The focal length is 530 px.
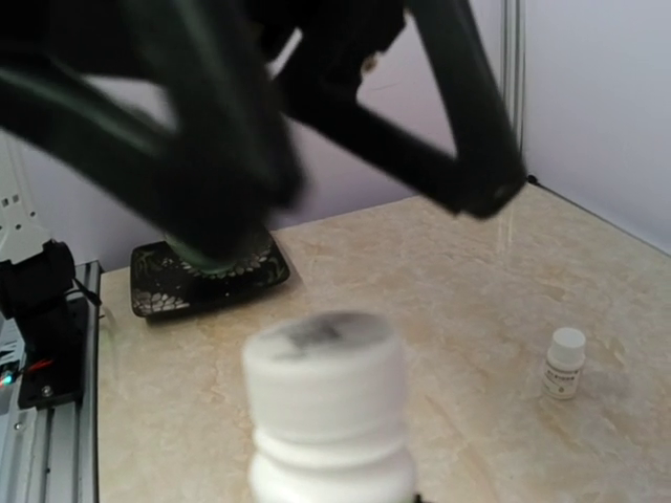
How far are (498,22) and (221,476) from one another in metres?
0.82

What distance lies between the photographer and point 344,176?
2.812ft

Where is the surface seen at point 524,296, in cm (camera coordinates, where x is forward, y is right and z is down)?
(59.5, 22.4, 5.1)

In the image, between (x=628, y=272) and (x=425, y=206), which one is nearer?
(x=628, y=272)

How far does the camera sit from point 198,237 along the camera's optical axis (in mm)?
61

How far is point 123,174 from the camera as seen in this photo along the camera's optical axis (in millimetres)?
65

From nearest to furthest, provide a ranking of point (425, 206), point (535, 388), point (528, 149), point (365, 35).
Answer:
1. point (365, 35)
2. point (535, 388)
3. point (425, 206)
4. point (528, 149)

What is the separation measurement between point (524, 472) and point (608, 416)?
0.10 meters

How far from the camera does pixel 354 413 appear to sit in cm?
7.3

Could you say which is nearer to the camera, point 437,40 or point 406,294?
point 437,40

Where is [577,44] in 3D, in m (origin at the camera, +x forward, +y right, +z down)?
(0.746, 0.378, -0.317)

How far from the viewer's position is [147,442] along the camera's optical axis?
17.74 inches

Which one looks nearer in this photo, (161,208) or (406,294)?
(161,208)

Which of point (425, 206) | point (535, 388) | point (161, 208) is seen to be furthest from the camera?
point (425, 206)

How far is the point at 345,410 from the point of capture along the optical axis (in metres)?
0.07

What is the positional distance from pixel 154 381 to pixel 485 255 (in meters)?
0.44

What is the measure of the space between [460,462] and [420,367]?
0.397 ft

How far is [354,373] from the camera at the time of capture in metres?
0.07

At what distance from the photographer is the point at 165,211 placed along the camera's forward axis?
0.205 feet

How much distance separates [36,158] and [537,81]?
801mm

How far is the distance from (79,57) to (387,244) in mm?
648

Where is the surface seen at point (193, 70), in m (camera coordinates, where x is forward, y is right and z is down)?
(0.055, -0.015, -0.019)

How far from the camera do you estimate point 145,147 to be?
6.2cm
